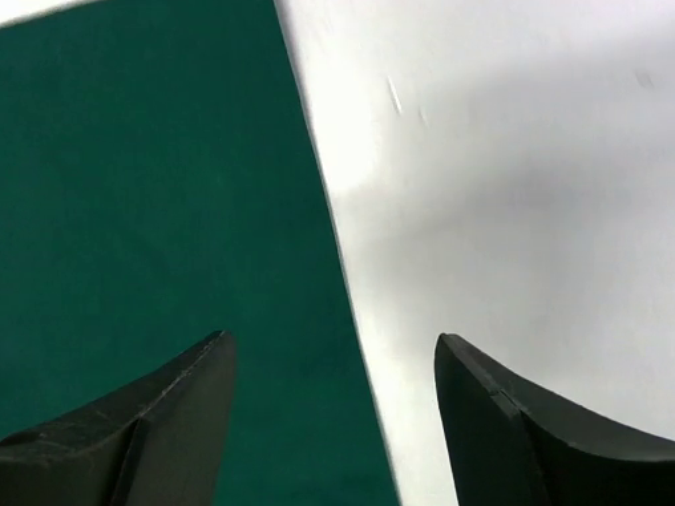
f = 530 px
the spot at pixel (637, 424) depth (from camera) (inches):
9.1
estimated depth of the spot at pixel (44, 260) (inches):
9.6
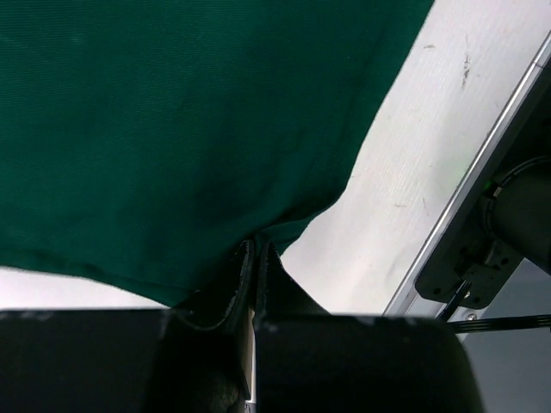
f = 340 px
the spot at pixel (256, 15) depth (from camera) (inches):
5.9
estimated depth of the spot at pixel (137, 206) (inches):
7.5
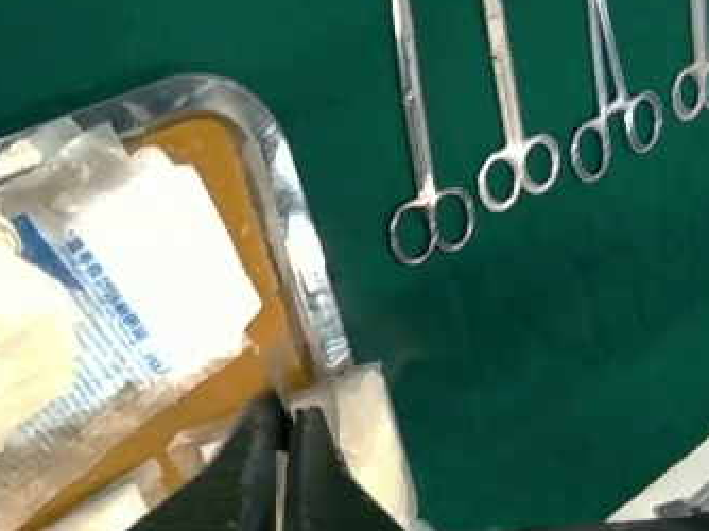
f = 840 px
the spot at pixel (680, 45) depth (from camera) (inches):
18.8
estimated depth of the spot at pixel (249, 30) (inches):
12.8
